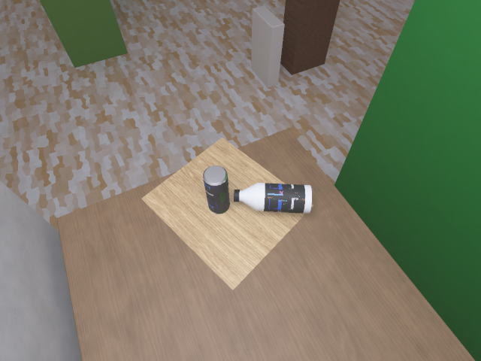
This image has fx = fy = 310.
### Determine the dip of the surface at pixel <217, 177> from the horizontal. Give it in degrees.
1 degree

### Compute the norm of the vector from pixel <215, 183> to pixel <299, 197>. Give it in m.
0.20 metres

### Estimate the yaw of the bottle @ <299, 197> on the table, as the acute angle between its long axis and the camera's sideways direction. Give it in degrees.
4 degrees

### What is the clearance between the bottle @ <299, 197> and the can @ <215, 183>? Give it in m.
0.01 metres

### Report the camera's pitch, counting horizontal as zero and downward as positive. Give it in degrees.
56 degrees

